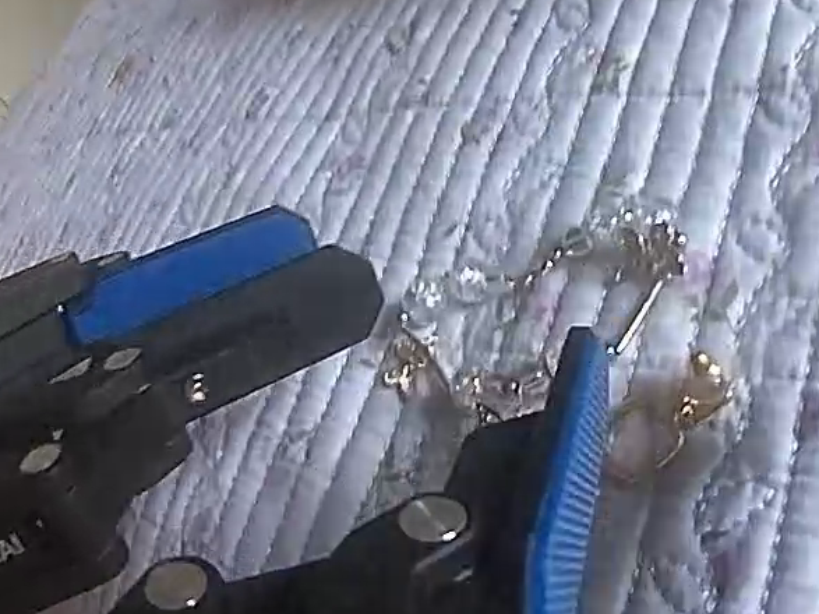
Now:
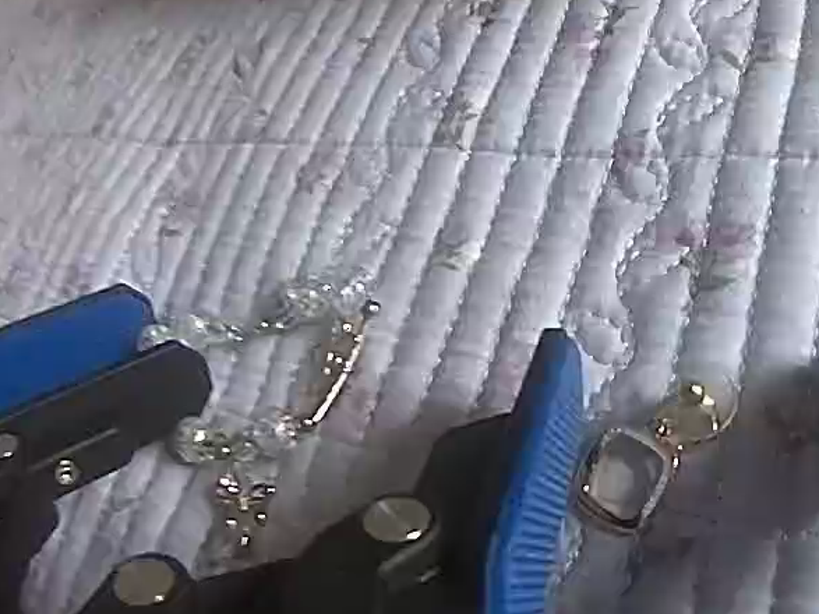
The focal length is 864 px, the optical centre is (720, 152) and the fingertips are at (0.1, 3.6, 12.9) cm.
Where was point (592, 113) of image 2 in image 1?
[735, 56]
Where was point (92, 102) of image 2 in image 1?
[243, 91]
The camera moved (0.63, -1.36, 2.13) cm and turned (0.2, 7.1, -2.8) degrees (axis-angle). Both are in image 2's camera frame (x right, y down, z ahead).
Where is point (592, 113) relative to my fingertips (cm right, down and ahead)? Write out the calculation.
Same point in image 1: (735, 56)
Lens distortion: small
Without the rotation = (735, 56) rotated by (-0.2, -7.1, 2.8) degrees = (632, 57)
Parallax in y = 57 − 113 = -56 px
Pixels from centre = 57 − 152 = -95 px
Depth = (focal length × move down − pixels from centre × move ahead) ÷ parallax = (864 × (-1.36) − (-95) × 2.13) ÷ (-56) = (-1175.04 − (-202.35)) ÷ (-56) = -972.69 ÷ (-56) = 17.4 cm
Right of the camera = (x − centre x) × depth ÷ focal length = (592 − 720) × 17.4 ÷ 864 = -2.6 cm
Down from the camera = (y − centre y) × depth ÷ focal length = (113 − 152) × 17.4 ÷ 864 = -0.8 cm
From the fingertips = (right, down, depth) − fingertips = (-2.6, -0.8, 17.4) − (0.1, 3.6, 12.9) = (-2.7, -4.4, 4.5) cm
If I closed now, would that point be between the fingertips? no
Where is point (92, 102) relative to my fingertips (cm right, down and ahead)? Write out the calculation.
Same point in image 1: (243, 91)
Lens distortion: significant, but it mostly cancels in the depth
Without the rotation = (243, 91) rotated by (-0.2, -7.1, 2.8) degrees = (96, 61)
Parallax in y = 61 − 102 = -41 px
Pixels from centre = 61 − 152 = -91 px
Depth = (focal length × move down − pixels from centre × move ahead) ÷ parallax = (864 × (-1.36) − (-91) × 2.13) ÷ (-41) = (-1175.04 − (-193.83)) ÷ (-41) = -981.21 ÷ (-41) = 23.9 cm
Right of the camera ≈ -21.6 cm
Down from the camera ≈ -1.7 cm
From the fingertips = (right, down, depth) − fingertips = (-21.6, -1.7, 23.9) − (0.1, 3.6, 12.9) = (-21.7, -5.3, 11.0) cm
If I closed now, would that point be between the fingertips? no
